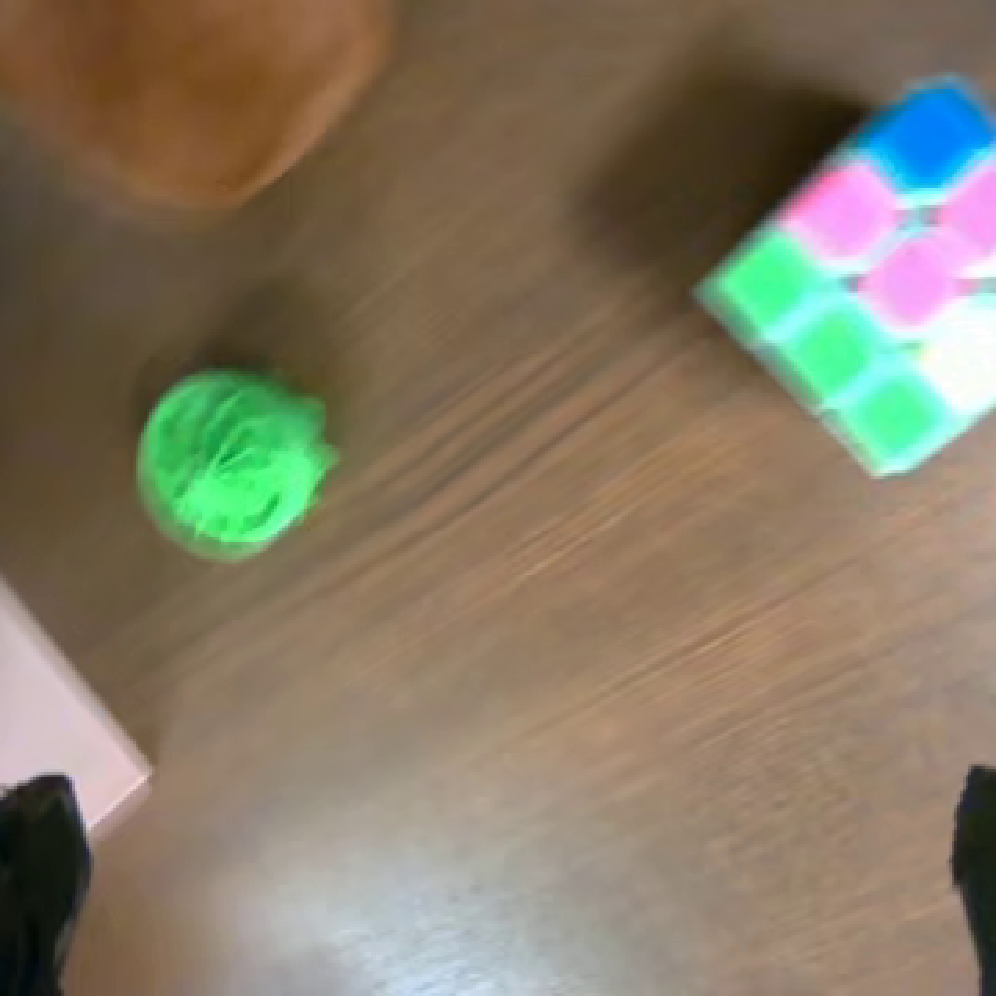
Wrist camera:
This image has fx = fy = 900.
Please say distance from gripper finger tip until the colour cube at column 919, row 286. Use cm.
13.8 cm.
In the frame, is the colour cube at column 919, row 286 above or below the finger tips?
Above.
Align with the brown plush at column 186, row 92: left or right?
Left.
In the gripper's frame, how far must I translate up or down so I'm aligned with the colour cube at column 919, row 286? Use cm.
Up by 3.6 cm.
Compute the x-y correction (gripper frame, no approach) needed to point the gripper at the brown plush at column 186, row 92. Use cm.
Left by 7.2 cm / up by 7.0 cm.
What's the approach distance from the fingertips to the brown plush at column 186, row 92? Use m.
0.151 m.
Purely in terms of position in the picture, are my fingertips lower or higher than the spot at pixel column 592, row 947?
Higher.
